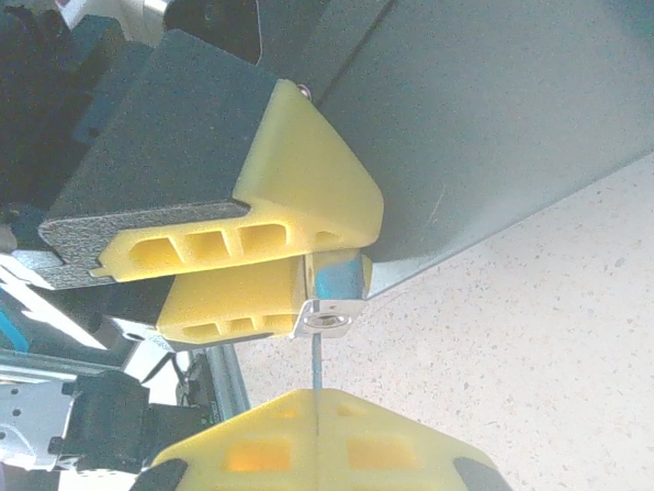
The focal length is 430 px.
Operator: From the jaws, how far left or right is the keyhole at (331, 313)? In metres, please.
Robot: Probably 0.003 m to the right.
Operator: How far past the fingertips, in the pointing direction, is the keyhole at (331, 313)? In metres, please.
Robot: 0.023 m more.
